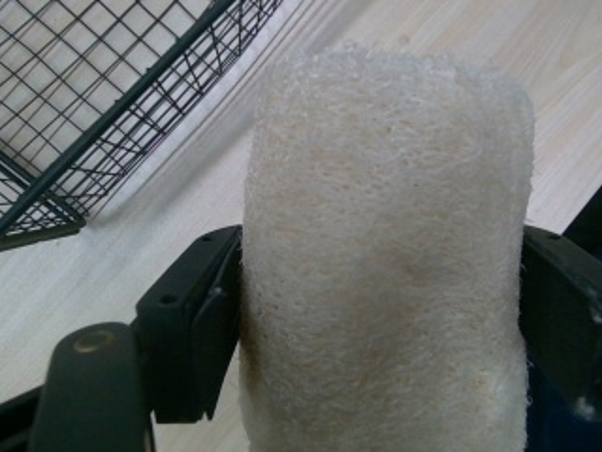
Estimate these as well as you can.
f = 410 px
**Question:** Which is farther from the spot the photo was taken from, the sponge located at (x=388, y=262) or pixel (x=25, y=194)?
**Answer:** pixel (x=25, y=194)

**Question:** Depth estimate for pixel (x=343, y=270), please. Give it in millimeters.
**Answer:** 71 mm

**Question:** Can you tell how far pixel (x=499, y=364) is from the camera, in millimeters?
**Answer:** 73 mm

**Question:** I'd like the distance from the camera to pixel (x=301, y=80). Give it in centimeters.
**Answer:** 7 cm

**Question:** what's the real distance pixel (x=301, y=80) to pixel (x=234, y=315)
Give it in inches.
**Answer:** 2 in

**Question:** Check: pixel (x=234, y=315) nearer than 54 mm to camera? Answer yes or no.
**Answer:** no

